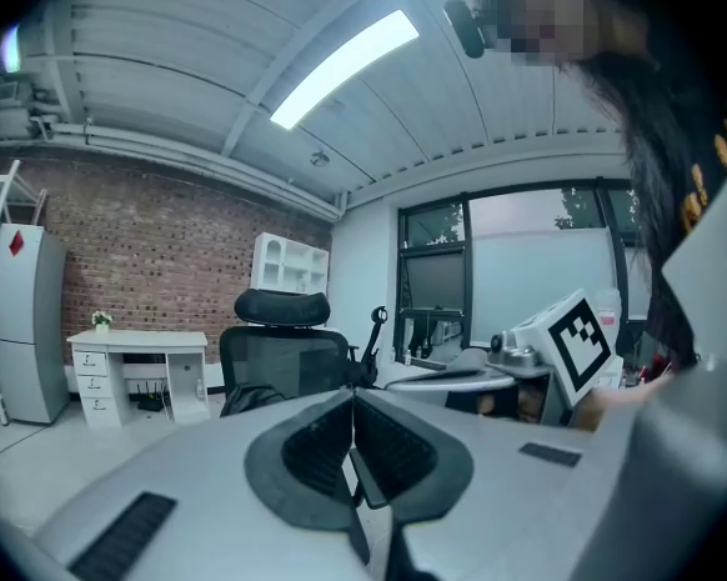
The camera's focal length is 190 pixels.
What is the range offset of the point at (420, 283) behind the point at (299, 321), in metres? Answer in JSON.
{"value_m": 1.68}
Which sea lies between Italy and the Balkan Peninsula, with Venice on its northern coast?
The Adriatic Sea
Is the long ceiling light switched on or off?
Switched on
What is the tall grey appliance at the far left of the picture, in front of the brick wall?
A refrigerator
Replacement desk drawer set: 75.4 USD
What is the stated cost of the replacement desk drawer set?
The replacement desk drawer set costs 75.4 USD.
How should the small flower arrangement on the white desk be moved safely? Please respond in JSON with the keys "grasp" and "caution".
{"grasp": "Hold the container gently around its sides", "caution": "Keep it upright and avoid crushing the flowers"}
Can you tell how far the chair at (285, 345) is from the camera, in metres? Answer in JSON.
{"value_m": 0.70}
